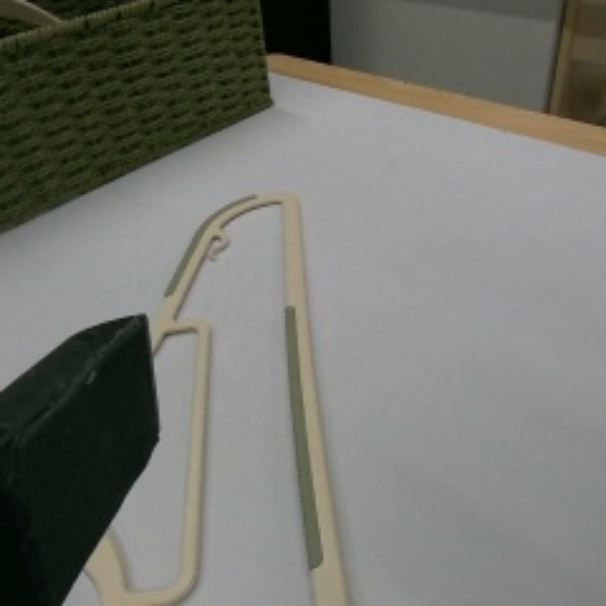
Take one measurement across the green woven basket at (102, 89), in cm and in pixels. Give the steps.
Physical size ≈ 11.7 cm
Edges: (5, 37), (58, 203)
Size in the image = √((58 − 5)² + (203 − 37)²) = 174 px
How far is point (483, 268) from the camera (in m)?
0.334
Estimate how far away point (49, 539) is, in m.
0.064
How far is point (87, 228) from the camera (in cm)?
40.1
